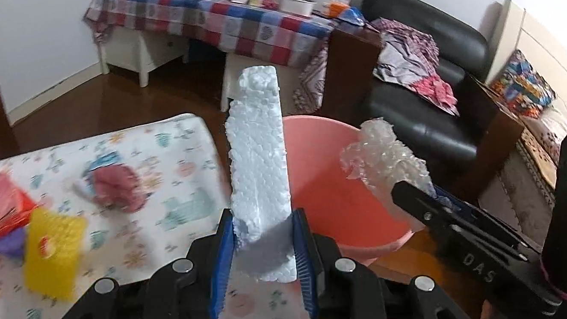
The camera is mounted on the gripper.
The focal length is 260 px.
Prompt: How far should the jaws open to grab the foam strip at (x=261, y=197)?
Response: About 0.025 m

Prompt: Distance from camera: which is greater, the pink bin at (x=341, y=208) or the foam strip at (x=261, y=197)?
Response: The pink bin

